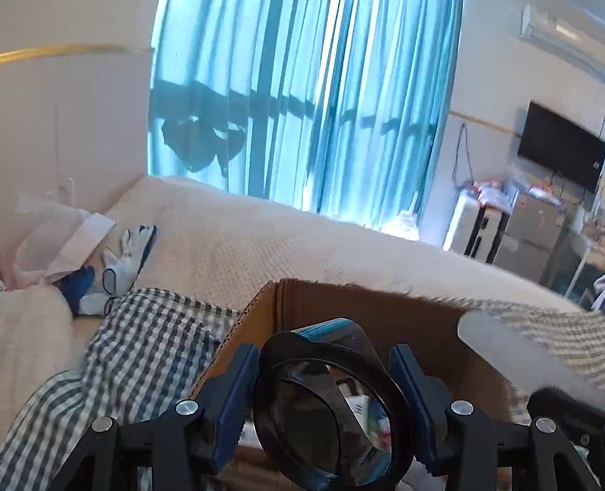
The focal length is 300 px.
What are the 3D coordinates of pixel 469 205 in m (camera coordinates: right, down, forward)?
(0.995, -0.258, 1.604)

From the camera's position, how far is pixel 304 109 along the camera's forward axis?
1983 mm

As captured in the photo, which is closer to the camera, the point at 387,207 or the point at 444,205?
the point at 444,205

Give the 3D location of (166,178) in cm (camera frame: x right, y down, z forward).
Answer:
(-42.3, -21.4, 85.5)

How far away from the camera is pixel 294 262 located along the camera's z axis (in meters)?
0.570

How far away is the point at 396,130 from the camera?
6.768 feet

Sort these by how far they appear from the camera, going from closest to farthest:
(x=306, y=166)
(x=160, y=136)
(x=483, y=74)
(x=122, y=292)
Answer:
(x=122, y=292) < (x=160, y=136) < (x=483, y=74) < (x=306, y=166)

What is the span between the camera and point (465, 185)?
189.8 cm

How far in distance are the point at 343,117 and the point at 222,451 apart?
239.6cm

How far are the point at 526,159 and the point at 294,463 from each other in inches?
89.00

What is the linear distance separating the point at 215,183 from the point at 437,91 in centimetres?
167.7

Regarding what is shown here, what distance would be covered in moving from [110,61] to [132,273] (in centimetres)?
60.8

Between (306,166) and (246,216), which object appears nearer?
(246,216)

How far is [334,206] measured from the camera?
2.496 meters

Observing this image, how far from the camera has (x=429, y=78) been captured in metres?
1.816

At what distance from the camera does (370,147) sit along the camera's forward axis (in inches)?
86.31

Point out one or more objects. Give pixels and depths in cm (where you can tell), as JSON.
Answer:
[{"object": "open cardboard box", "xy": [335, 303], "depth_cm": 35.6}, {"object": "white bed", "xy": [237, 232], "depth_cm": 62.0}, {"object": "dark see-through plastic cup", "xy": [325, 428]}, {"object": "strip", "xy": [506, 345]}]

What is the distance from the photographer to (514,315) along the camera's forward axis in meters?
0.403
